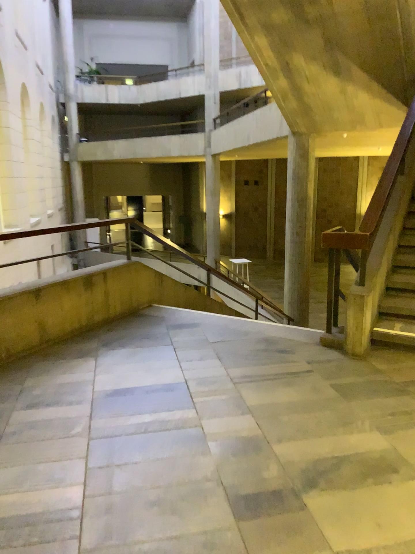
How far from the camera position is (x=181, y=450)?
7.50ft

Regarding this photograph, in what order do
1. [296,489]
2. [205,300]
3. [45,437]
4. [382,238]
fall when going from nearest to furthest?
[296,489] < [45,437] < [382,238] < [205,300]

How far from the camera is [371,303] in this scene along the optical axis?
11.7 ft

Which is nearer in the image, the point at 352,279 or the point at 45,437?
the point at 45,437

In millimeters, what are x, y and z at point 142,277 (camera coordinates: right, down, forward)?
(-668, 64, 4805)

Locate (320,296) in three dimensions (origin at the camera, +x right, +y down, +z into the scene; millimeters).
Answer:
(1064, 240, 4320)

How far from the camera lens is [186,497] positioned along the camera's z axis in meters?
1.95

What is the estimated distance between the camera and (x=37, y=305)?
11.9 ft

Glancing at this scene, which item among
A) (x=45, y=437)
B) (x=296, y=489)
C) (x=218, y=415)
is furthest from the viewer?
(x=218, y=415)

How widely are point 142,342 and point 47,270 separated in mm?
977

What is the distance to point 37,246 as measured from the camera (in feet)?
12.1

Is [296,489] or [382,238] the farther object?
[382,238]

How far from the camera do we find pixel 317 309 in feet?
14.0

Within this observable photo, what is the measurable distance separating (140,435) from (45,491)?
560mm

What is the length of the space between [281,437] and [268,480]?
0.36 m

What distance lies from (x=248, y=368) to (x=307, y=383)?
439 millimetres

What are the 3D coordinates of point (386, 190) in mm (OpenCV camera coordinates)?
(1349, -601, 3441)

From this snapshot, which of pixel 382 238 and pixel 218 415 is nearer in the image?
pixel 218 415

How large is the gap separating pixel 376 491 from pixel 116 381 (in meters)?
1.73

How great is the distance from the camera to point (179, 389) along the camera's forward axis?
9.63 feet

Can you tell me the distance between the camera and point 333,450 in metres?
2.27

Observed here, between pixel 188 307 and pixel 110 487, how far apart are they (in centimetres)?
280

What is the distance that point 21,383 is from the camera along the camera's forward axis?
3.04 m
